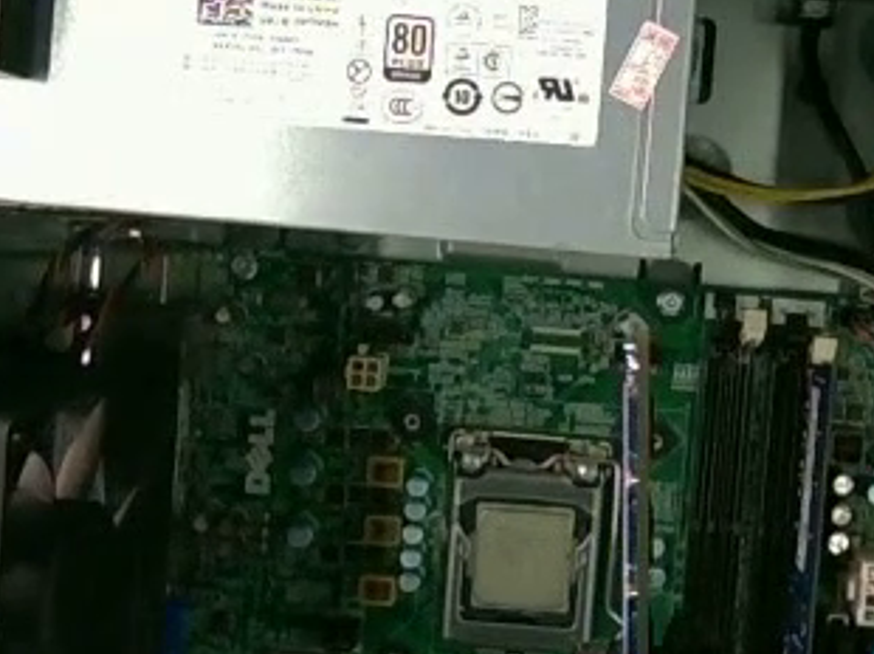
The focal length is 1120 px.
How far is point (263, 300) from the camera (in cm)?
34.5
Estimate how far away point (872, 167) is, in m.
0.35
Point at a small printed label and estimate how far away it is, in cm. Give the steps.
Pixel: (649, 54)
Opposite edges: (625, 103), (662, 30)
Apparent span = √((662 - 625)² + (103 - 30)²) = 82 px
True span ≈ 1.5 cm
Distance = focal length · true span / apparent span = 1120 · 1.5 / 82 = 20.5 cm
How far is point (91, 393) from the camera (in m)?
0.25
